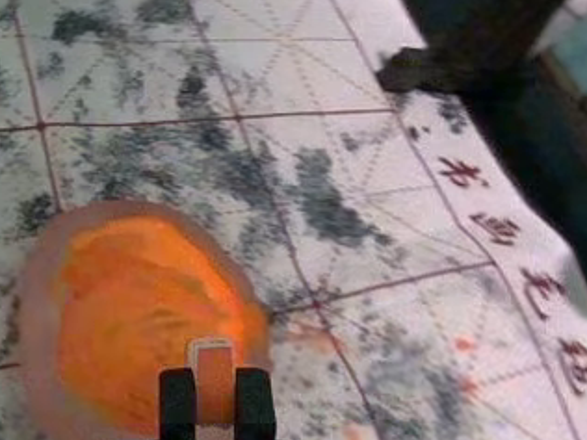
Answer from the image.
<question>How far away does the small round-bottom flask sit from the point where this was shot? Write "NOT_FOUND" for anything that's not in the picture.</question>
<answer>NOT_FOUND</answer>
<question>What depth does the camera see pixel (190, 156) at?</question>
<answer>32.9 centimetres, roughly.</answer>
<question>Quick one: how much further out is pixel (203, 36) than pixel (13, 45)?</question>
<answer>By about 5.9 centimetres.</answer>
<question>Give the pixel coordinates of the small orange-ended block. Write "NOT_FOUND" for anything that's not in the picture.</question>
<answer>(212, 387)</answer>
